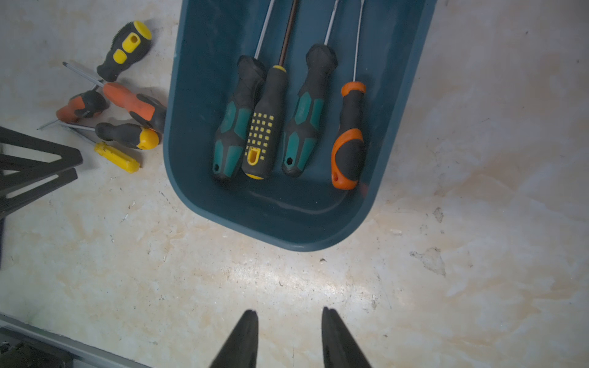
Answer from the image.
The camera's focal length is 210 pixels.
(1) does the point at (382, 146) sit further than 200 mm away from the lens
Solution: No.
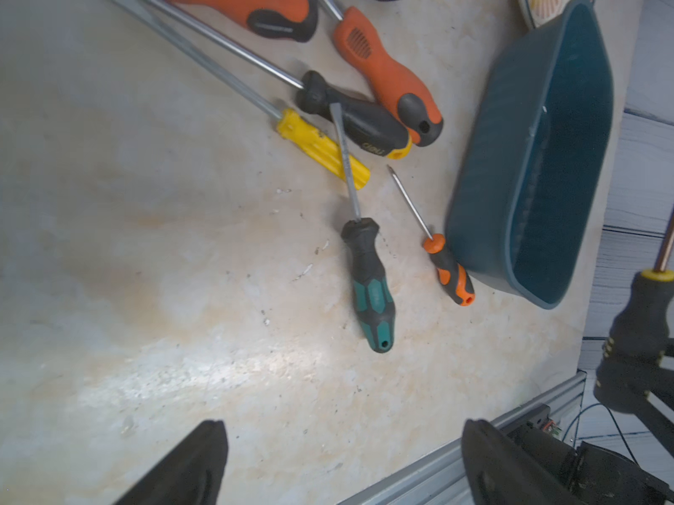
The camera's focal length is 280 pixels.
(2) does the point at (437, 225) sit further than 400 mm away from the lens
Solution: No.
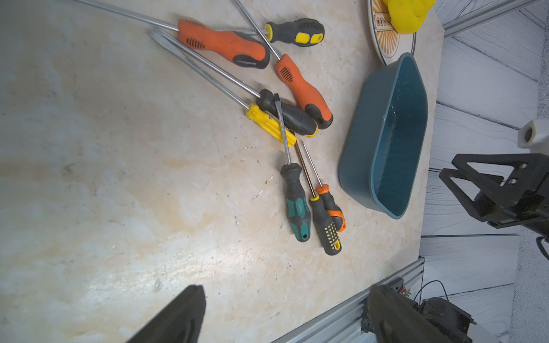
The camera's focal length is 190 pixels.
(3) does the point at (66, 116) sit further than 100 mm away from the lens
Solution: Yes.
